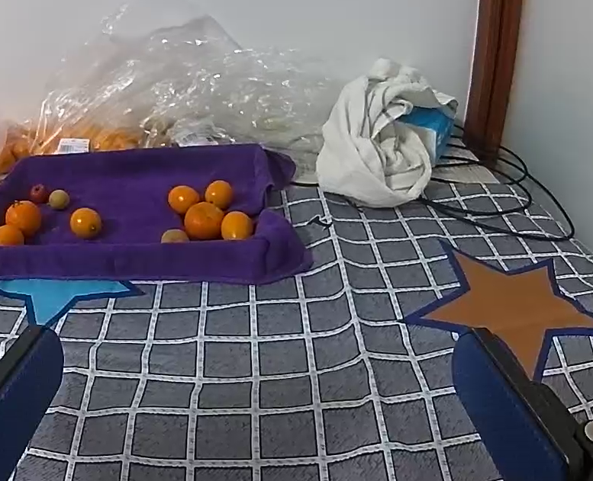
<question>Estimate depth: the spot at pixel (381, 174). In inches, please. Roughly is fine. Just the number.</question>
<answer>20</answer>
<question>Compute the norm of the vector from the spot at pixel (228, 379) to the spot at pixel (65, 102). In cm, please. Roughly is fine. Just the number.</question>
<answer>51</answer>
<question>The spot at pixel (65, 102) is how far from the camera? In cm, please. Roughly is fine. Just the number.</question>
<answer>62</answer>
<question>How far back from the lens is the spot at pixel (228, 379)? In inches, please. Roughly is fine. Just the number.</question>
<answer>14</answer>
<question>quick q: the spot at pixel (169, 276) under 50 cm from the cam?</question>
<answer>Yes.</answer>
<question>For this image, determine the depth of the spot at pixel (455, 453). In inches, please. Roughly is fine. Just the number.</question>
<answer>11</answer>
